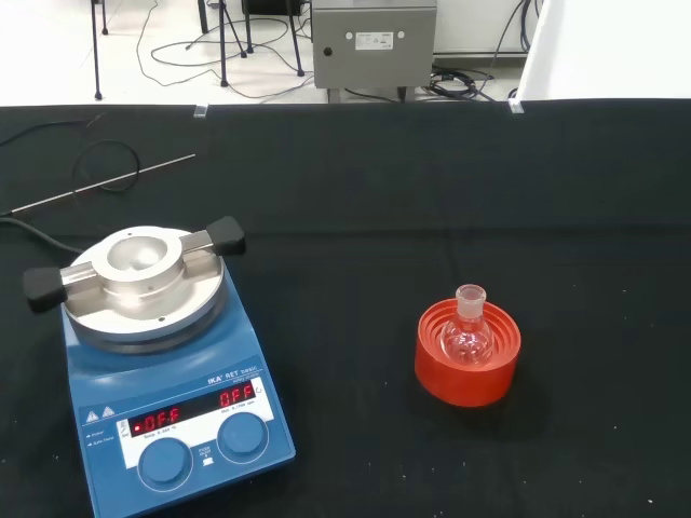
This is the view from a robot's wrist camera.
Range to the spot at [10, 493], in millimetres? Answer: It's roughly 544 mm from the lens.
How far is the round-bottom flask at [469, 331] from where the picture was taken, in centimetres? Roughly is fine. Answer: Depth: 61 cm.
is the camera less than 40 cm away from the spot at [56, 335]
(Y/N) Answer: N
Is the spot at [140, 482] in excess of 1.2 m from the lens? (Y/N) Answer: N
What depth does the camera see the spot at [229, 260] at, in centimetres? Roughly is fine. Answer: Somewhere near 77 cm.
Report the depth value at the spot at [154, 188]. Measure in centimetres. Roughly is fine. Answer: The depth is 88 cm.
